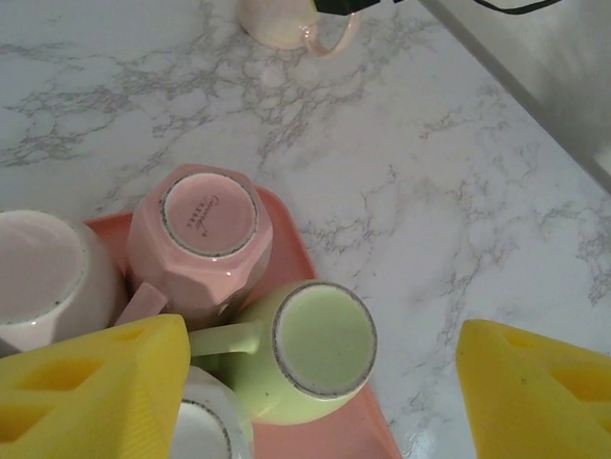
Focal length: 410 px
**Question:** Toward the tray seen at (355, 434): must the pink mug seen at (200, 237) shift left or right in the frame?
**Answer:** right

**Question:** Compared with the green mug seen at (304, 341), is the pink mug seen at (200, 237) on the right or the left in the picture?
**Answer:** left

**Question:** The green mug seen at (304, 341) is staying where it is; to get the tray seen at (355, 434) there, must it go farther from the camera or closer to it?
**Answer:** closer

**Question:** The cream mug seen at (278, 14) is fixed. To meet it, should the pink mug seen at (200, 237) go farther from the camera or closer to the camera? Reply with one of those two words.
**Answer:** farther

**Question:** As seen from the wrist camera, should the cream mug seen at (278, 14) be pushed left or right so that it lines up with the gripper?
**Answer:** right

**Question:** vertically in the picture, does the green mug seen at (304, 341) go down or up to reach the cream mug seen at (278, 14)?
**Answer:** up

